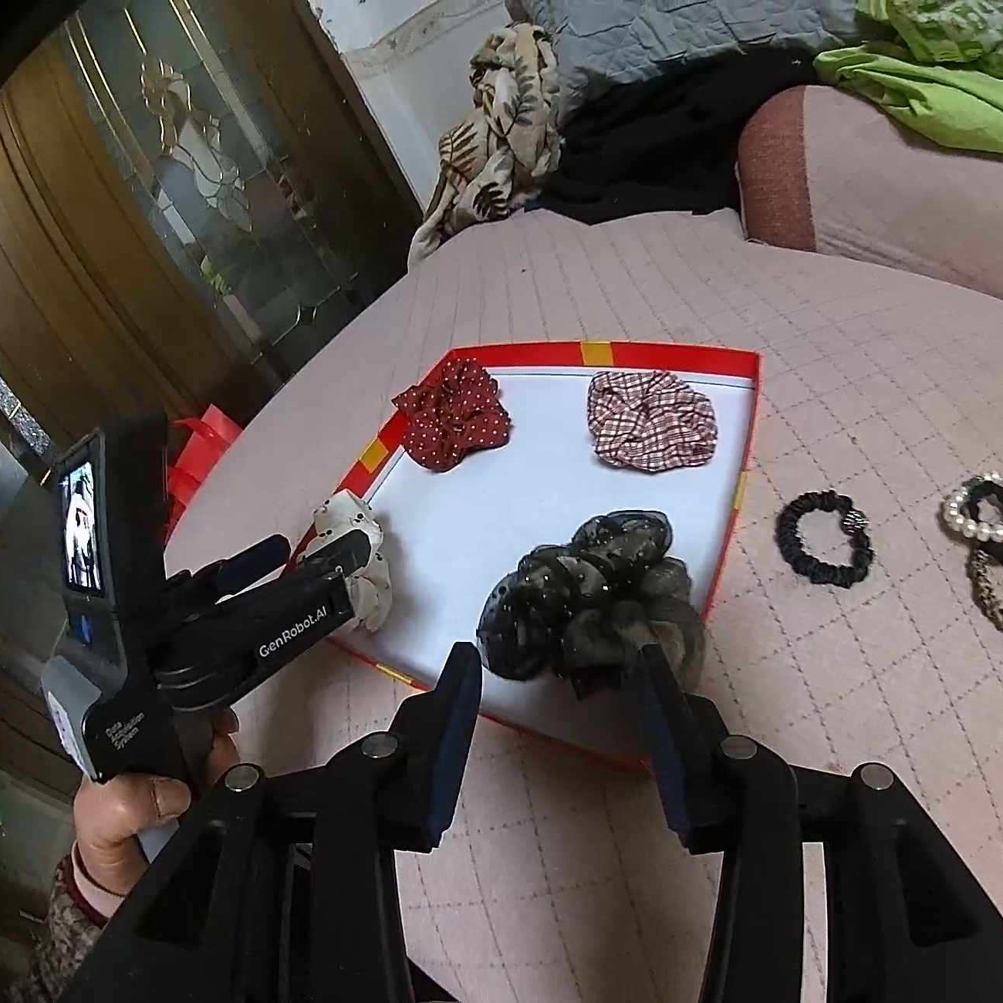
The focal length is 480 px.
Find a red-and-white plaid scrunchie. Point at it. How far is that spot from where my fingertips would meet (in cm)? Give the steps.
Where the fingertips would meet: pixel (558, 663), depth: about 12.9 cm
Red-and-white plaid scrunchie: pixel (650, 423), depth: about 26.1 cm
Forward = object depth - fingertip depth = 26.1 - 12.9 = 13.2 cm
Right of the fingertips: about 5.4 cm
Down from the fingertips: about -9.9 cm
Straight-line distance = sqrt(forward^2 + right^2 + down^2) = sqrt(13.2^2 + 5.4^2 + (-9.9)^2) = 17.4 cm
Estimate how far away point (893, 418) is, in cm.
25.2
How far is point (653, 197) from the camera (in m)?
0.53
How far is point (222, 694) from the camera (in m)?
0.12
